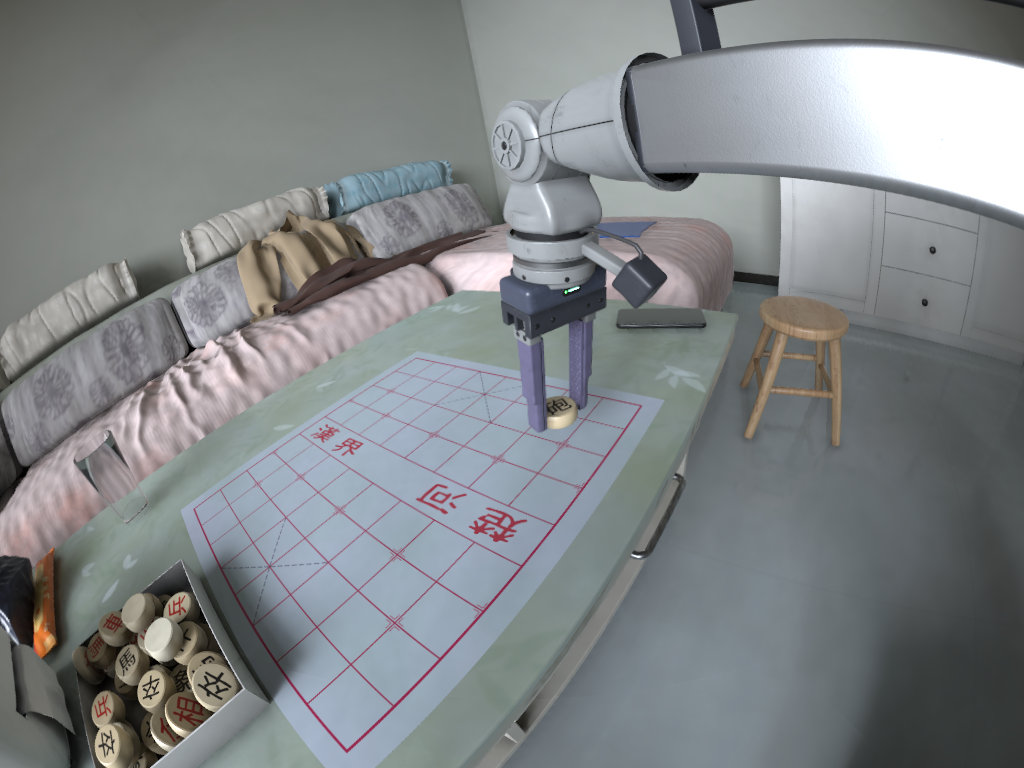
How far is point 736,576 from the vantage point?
625mm

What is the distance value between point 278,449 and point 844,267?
2.034m

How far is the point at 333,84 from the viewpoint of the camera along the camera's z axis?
1561 millimetres

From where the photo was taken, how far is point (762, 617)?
0.534 meters

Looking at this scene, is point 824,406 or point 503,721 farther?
point 824,406

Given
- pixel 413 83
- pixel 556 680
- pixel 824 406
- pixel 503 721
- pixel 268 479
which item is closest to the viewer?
pixel 503 721

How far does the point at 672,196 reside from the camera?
6.634 feet

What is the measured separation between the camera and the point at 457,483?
15.16 inches

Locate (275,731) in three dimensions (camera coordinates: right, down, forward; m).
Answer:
(-0.165, 0.242, 0.169)

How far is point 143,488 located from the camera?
44.6 cm

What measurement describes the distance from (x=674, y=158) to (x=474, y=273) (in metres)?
1.199

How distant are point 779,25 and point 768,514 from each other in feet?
7.417

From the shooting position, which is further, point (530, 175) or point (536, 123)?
point (530, 175)

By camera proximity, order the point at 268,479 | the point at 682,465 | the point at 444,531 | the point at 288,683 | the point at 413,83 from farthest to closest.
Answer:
the point at 413,83 → the point at 682,465 → the point at 268,479 → the point at 444,531 → the point at 288,683

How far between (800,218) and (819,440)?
105.9 cm

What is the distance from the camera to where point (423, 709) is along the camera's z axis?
193mm

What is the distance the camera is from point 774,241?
1778 millimetres

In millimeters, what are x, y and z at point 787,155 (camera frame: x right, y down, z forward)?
(101, -83, 106)

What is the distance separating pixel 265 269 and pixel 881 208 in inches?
95.80

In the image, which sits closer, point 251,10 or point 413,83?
point 251,10

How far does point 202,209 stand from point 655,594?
2084 mm

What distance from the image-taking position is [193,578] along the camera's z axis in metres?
0.272

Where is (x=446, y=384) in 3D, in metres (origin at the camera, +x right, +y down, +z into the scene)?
(-0.094, 0.001, 0.571)
